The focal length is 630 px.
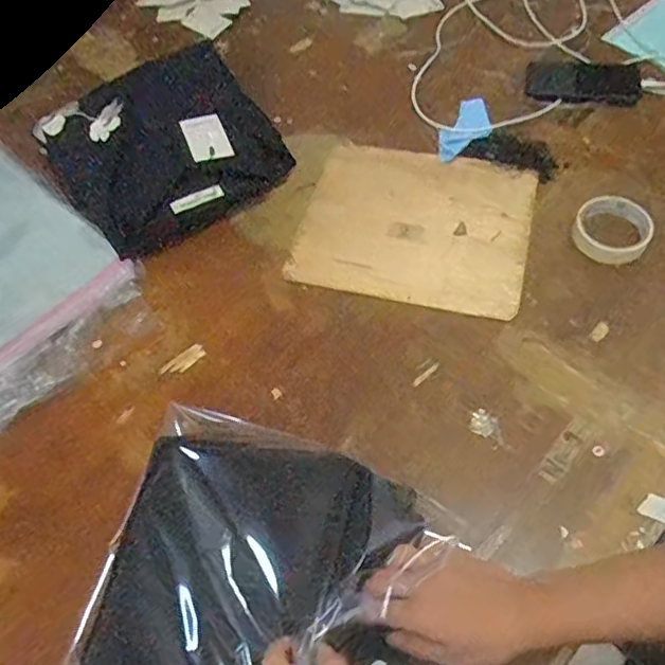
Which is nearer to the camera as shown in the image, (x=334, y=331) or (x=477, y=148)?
(x=334, y=331)

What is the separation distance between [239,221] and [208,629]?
48.1cm

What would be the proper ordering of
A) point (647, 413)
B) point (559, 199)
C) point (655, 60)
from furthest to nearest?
point (655, 60)
point (559, 199)
point (647, 413)

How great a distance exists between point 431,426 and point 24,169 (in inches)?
25.03

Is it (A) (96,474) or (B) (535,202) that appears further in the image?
(B) (535,202)

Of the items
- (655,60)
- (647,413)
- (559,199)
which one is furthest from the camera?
(655,60)

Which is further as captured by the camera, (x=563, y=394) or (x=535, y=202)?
(x=535, y=202)

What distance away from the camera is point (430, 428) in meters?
0.662

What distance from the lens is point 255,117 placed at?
840mm

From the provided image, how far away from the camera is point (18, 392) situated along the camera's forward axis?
0.684 m

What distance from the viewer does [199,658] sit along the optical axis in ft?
1.780

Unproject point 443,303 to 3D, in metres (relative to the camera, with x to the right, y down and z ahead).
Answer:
(0.131, -0.035, 0.750)

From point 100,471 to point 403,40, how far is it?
0.779 metres

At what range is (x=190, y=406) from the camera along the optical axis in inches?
26.86

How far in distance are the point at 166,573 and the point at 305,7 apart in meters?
0.912

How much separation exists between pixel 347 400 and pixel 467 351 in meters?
0.148

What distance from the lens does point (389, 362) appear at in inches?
27.93

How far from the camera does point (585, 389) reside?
0.679 metres

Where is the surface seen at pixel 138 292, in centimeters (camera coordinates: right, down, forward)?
(-23.5, -4.8, 76.6)

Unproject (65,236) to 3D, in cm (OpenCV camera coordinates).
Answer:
(-34.9, -12.5, 82.6)

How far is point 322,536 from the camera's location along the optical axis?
563 millimetres

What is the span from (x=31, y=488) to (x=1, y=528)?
0.045m

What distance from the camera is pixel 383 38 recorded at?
3.297 feet
